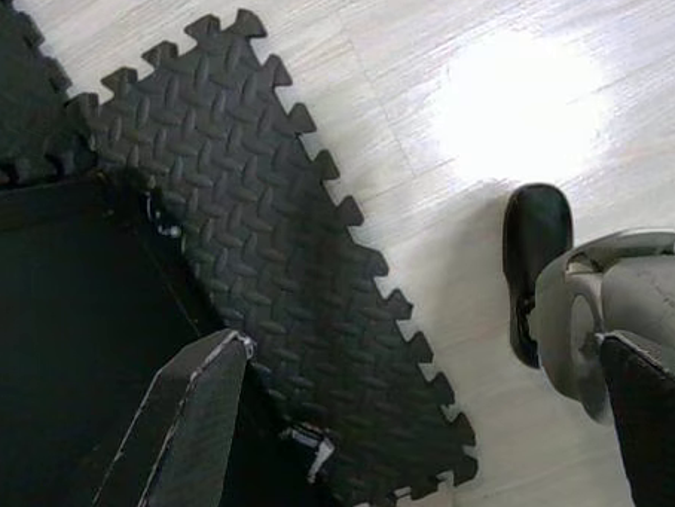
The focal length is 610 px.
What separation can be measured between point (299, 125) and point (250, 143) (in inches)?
2.15

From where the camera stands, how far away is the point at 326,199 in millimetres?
636

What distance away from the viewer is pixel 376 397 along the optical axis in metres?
0.676

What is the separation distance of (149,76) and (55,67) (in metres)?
0.109

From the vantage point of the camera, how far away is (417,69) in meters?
0.600

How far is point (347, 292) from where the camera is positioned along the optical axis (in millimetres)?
655

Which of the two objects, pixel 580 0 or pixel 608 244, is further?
pixel 580 0

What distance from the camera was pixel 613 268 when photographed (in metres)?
0.305

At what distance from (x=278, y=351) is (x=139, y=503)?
62.1cm

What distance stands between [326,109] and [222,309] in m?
0.248

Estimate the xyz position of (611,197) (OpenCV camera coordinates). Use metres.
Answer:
(0.278, -0.058, 0.596)

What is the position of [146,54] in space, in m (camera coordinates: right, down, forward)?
(-0.198, -0.208, 0.641)

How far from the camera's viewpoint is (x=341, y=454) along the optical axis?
70.0cm

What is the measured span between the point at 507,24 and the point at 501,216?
0.189 metres

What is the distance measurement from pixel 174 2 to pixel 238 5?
68mm

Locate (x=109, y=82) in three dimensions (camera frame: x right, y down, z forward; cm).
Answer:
(-24.1, -18.2, 65.7)

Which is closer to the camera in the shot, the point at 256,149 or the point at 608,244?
the point at 608,244

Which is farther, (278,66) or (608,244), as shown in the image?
(278,66)

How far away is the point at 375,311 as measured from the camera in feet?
2.148

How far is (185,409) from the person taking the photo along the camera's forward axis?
8.2 cm

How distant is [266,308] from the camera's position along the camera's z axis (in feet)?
2.214
